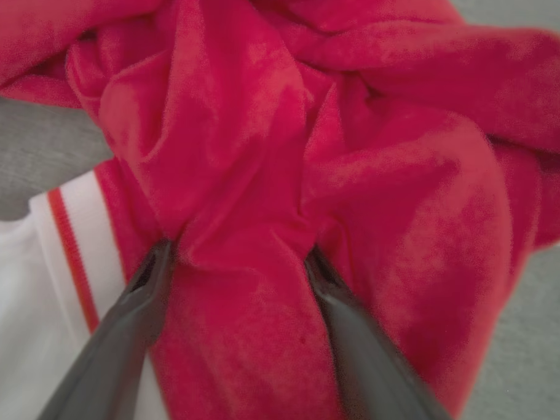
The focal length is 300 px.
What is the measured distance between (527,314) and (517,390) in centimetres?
3.0

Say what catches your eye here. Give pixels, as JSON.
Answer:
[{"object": "garment", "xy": [238, 143]}]

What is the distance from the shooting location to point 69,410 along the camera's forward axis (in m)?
0.048

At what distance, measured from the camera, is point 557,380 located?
0.129m

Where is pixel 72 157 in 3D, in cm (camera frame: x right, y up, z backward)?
(-8.3, 2.1, -10.9)

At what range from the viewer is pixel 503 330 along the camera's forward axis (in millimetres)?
128

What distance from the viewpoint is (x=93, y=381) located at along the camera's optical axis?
2.10 inches

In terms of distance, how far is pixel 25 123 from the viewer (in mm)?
109

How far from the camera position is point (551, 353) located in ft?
0.430

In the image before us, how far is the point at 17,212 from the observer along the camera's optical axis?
0.100m

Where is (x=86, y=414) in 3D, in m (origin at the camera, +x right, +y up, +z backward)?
(-0.034, -0.037, -0.049)

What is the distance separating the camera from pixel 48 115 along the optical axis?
111mm
